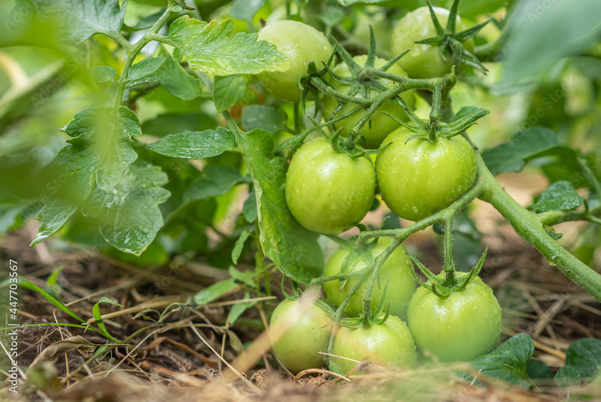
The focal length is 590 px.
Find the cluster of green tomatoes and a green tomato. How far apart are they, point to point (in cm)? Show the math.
Cluster of green tomatoes: at (351, 197), depth ~ 32.1 cm
Green tomato: at (424, 174), depth ~ 31.0 cm
Offset in the image plane ~ 3.9 cm
Depth offset = 32.1 - 31.0 = 1.1 cm
Distance = sqrt(offset in the image plane**2 + depth offset**2) = sqrt(3.9**2 + 1.1**2) = 4.1 cm
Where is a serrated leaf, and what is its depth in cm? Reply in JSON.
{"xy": [277, 212], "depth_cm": 34.5}
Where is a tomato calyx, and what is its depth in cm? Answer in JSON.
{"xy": [445, 127], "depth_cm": 31.9}
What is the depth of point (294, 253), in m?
0.347
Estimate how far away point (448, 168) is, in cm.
31.0
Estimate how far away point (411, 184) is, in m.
0.314
